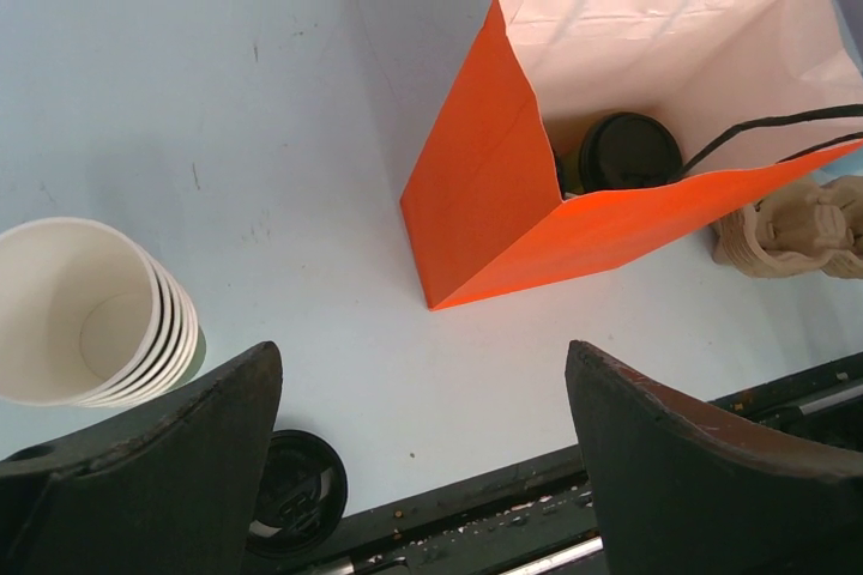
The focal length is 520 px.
how far is the black lid at (628, 158) off the gripper centerline, left or right? Measure in millimetres. Count left as positive. -> -157
Ignoring left-right and up-down, how far ahead of the fingers along the tool axis is the black lid at (628, 158)? Measure in millimetres. -> 247
Measure how far the orange paper bag at (706, 65) is from the gripper's fingertips. Measure in millimetres. -> 359
